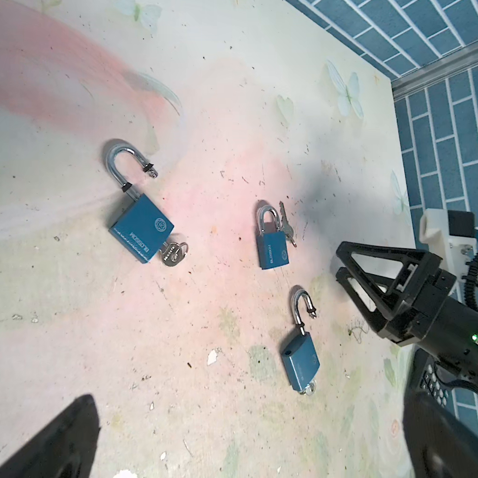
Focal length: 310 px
**Question:** Working up from the photo's lower edge, would the padlock at (272, 241) be met later than the lock at (299, 353)?
A) yes B) no
**Answer:** A) yes

**Question:** With y pointing up, when moving the mouse from the lock at (299, 353) to the padlock at (272, 241), is the vertical offset positive or negative?
A) negative B) positive
**Answer:** B) positive

